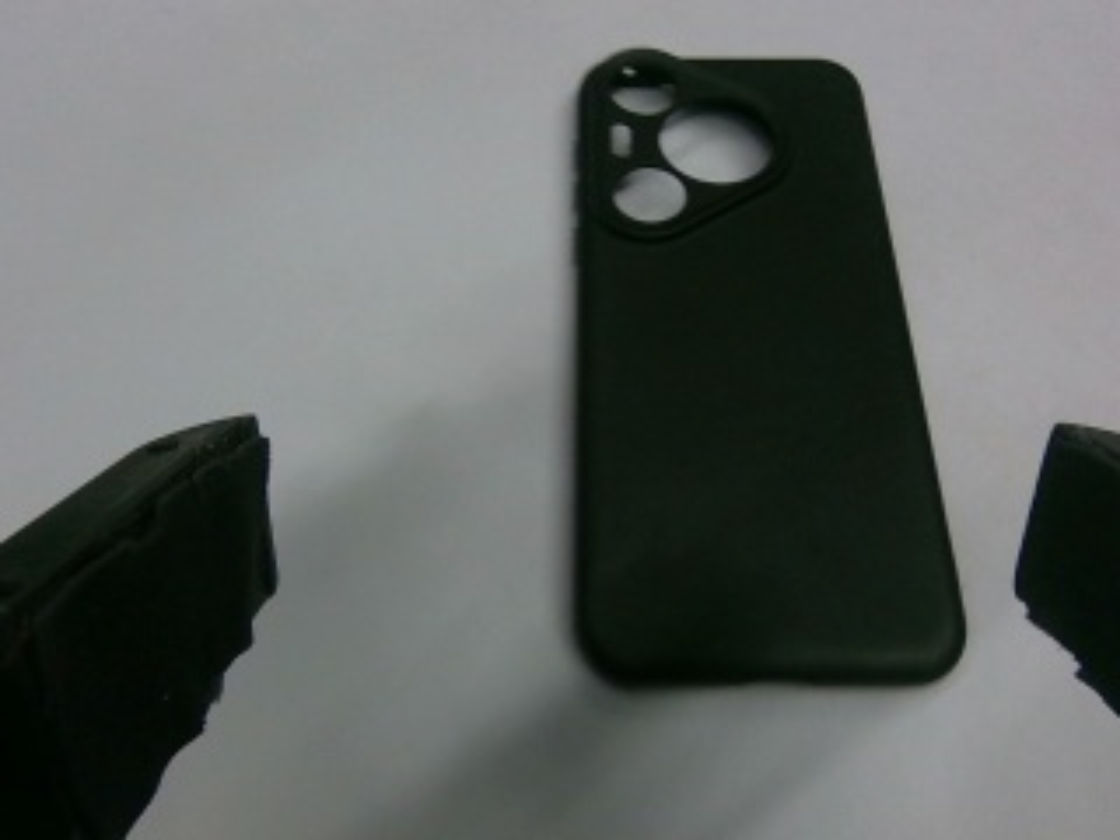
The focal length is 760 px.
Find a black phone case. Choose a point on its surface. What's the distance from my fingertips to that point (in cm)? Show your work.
Where the fingertips would meet: pixel (638, 471), depth ≈ 11.4 cm
Black phone case: pixel (750, 376), depth ≈ 17.1 cm
Ahead = object depth - fingertip depth = 17.1 - 11.4 = 5.7 cm
Right of the fingertips ≈ 3.0 cm
Down from the fingertips ≈ -1.8 cm
Total distance = √(ahead² + right² + down²) = √(5.7² + 3.0² + (-1.8)²) = 6.7 cm
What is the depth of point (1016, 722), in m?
0.150
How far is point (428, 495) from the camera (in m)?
0.171
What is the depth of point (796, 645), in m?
0.148
